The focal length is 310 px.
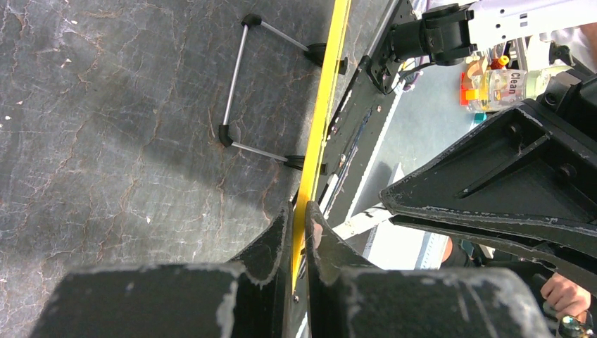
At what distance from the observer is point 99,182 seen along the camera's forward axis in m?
0.266

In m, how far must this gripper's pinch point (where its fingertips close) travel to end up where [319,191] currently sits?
0.318

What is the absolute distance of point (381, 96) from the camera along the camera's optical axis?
0.556 metres

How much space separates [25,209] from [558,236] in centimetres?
33.9

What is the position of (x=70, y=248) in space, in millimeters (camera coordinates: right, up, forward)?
(-197, -66, 255)

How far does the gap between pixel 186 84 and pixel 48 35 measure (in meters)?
0.111

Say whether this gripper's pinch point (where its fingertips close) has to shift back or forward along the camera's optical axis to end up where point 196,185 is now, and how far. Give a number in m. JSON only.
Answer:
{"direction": "forward", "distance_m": 0.179}

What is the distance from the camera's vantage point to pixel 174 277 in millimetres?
35

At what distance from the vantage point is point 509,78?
824 mm

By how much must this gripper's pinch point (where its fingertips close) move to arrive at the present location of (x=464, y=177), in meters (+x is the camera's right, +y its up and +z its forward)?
(0.084, 0.015, 0.004)

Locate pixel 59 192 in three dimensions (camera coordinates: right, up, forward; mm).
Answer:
(-199, -18, 246)

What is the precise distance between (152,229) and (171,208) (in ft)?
0.087

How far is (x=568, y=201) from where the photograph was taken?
134mm

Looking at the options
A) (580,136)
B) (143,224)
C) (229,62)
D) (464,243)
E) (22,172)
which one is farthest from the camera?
(464,243)

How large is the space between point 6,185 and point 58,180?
0.030 metres

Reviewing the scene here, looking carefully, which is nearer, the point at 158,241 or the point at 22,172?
the point at 22,172

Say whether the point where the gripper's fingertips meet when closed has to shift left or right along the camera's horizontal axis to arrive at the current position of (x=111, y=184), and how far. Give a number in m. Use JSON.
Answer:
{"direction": "left", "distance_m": 0.170}

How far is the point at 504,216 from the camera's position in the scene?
5.27 inches

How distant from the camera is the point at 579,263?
13.4cm

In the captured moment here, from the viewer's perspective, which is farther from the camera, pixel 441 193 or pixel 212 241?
pixel 212 241

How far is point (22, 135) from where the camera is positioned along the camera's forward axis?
22.8 cm

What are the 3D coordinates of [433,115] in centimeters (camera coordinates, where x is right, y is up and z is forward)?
(30.9, 13.0, 71.9)

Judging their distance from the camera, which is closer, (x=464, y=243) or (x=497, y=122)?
(x=497, y=122)

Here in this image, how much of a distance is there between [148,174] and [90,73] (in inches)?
3.90

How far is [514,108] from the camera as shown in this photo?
14.7cm

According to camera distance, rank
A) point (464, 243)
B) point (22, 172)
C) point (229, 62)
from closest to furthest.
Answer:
point (22, 172)
point (229, 62)
point (464, 243)

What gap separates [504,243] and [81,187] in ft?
1.010
